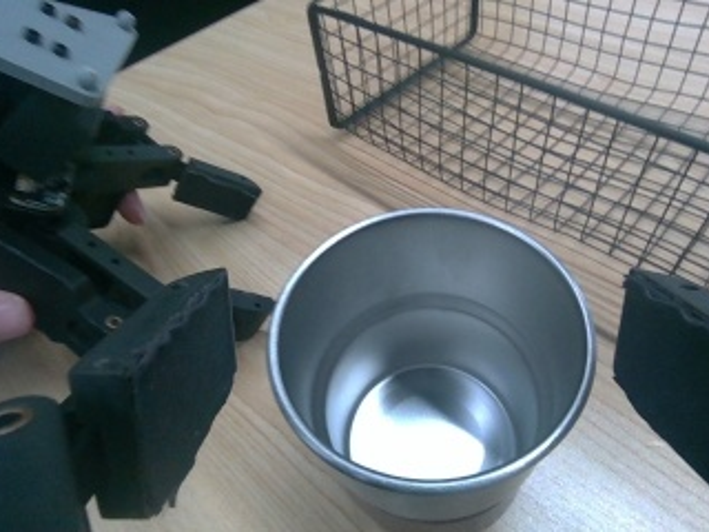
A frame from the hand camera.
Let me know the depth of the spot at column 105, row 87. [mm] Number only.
148
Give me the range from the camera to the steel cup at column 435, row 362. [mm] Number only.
181
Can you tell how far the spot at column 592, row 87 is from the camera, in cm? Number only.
30.1
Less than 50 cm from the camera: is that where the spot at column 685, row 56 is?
Yes
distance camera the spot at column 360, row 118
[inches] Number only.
12.1
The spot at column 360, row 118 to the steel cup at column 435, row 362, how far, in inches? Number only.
7.3
